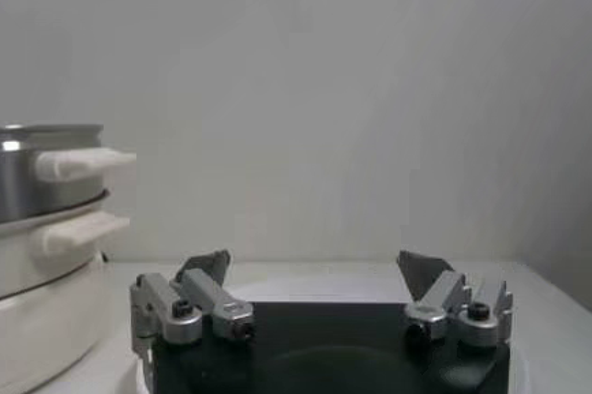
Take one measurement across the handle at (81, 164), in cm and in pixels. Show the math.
True span ≈ 9.0 cm
Edge pixels: (35, 168), (136, 160)
Span in pixels = √((136 - 35)² + (168 - 160)²) = 101 px
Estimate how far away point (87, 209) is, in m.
0.412
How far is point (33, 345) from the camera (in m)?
0.359
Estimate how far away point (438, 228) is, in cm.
68.2
